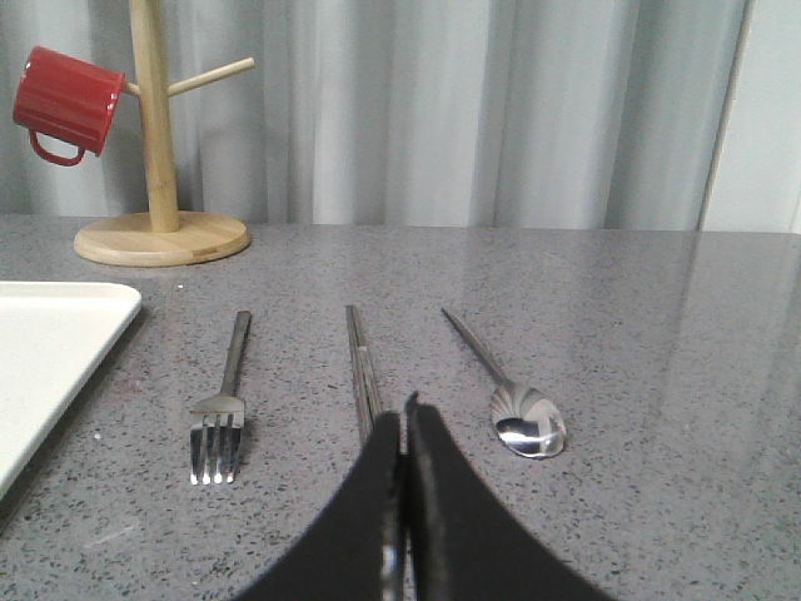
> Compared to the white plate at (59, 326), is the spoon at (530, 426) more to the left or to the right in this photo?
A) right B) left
A
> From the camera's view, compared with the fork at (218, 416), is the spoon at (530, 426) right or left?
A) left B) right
B
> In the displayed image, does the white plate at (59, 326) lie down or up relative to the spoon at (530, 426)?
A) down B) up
B
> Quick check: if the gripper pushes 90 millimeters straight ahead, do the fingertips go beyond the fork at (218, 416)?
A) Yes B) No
B
